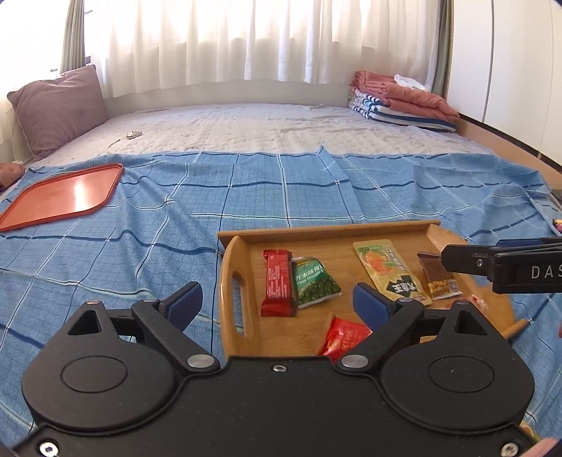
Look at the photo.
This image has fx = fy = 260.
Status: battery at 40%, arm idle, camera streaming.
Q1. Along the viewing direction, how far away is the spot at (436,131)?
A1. Maybe 118.0 cm.

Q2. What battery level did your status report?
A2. 40%

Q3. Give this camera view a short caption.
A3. A robot gripper over a tray of snack packets on a bed.

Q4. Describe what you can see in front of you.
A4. A wooden tray holding several small packets sits on a bed with a blue striped cover, with a black gripper in the foreground and a curtained window behind.

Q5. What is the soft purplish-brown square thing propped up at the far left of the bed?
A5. It is a pillow.

